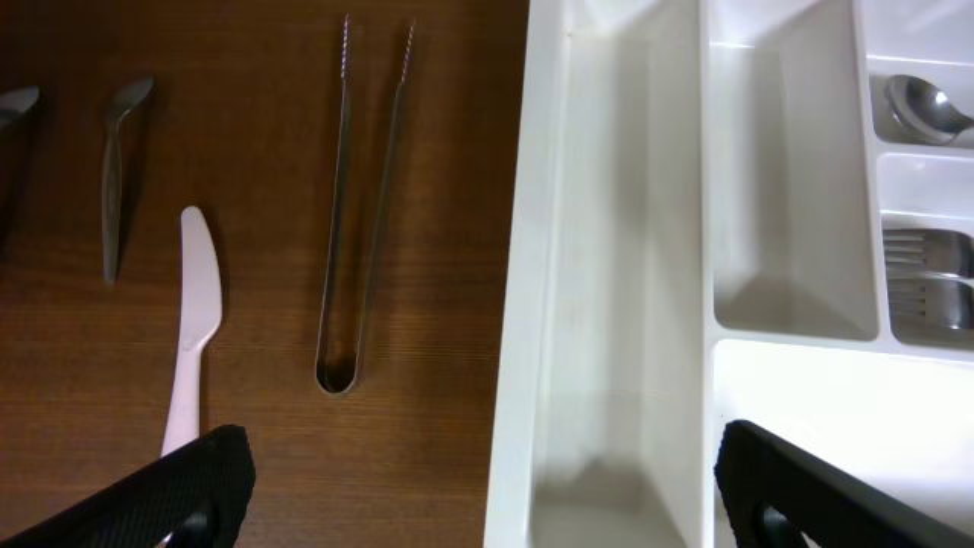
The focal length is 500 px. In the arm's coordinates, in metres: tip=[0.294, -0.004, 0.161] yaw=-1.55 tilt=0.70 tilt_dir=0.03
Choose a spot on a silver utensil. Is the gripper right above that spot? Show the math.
Silver utensil: at (133, 93)
Going straight down, the gripper lands at: (485, 418)
Offset right in the picture: about -0.218 m
Offset up in the picture: about 0.188 m
Picture right, in the arm's axes = (cos(yaw), sin(yaw)) = (cos(-1.55), sin(-1.55)) = (0.021, -1.000)
Picture up, in the arm's axes = (-sin(yaw), cos(yaw)) = (1.000, 0.021)
Move = offset right * picture right + offset up * picture up = -0.218 * (0.021, -1.000) + 0.188 * (1.000, 0.021) = (0.183, 0.222) m
Target = tip + move = (0.294, -0.004) + (0.183, 0.222) = (0.477, 0.218) m
Distance to move = sqrt(0.183^2 + 0.222^2) = 0.288 m
Lined up (within 0.02 m)? 0.288 >= 0.02, so no
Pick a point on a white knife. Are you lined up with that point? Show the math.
White knife: at (201, 314)
Going straight down, the gripper lands at: (485, 418)
Offset right in the picture: about -0.156 m
Offset up in the picture: about 0.052 m
Picture right, in the arm's axes = (cos(yaw), sin(yaw)) = (cos(-1.55), sin(-1.55)) = (0.021, -1.000)
Picture up, in the arm's axes = (-sin(yaw), cos(yaw)) = (1.000, 0.021)
Move = offset right * picture right + offset up * picture up = -0.156 * (0.021, -1.000) + 0.052 * (1.000, 0.021) = (0.049, 0.157) m
Target = tip + move = (0.294, -0.004) + (0.049, 0.157) = (0.343, 0.153) m
Distance to move = sqrt(0.049^2 + 0.157^2) = 0.164 m
Lined up (within 0.02 m)? 0.164 >= 0.02, so no
